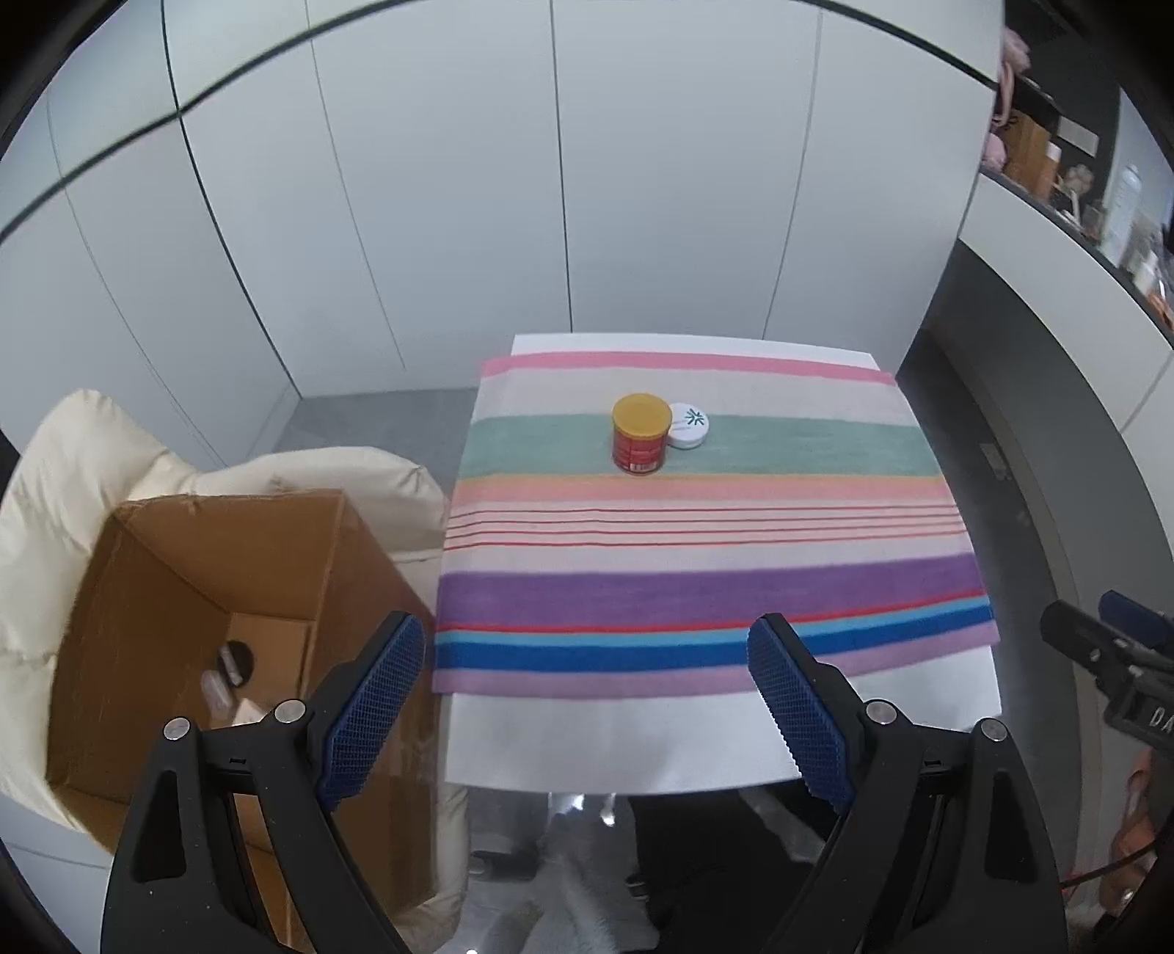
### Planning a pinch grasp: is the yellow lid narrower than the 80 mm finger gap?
yep

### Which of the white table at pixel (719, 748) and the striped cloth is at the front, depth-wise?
white table

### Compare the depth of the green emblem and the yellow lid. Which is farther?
green emblem

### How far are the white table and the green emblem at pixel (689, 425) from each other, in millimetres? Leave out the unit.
312

